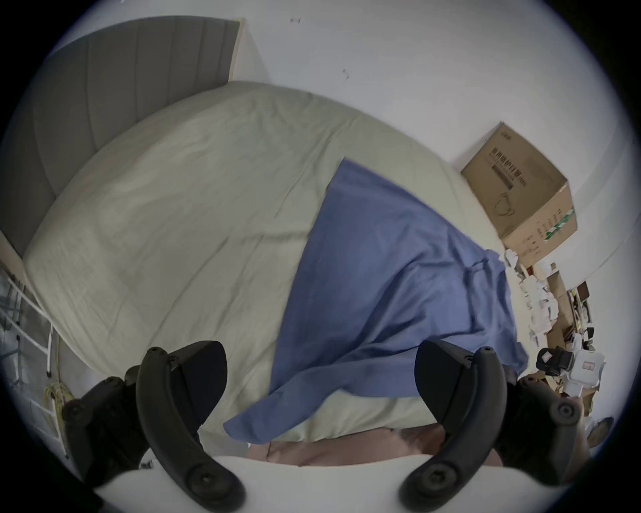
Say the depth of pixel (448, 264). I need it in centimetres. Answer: around 32.5 centimetres
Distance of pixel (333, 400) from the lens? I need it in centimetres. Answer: around 15.9 centimetres
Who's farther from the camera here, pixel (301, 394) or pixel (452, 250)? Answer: pixel (452, 250)
